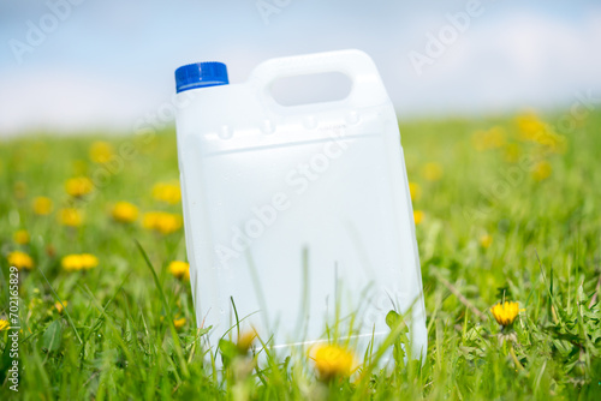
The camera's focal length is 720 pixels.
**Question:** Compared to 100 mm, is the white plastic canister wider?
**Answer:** yes

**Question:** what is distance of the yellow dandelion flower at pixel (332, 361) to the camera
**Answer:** 512 mm

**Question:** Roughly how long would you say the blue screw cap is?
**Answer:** 47 mm

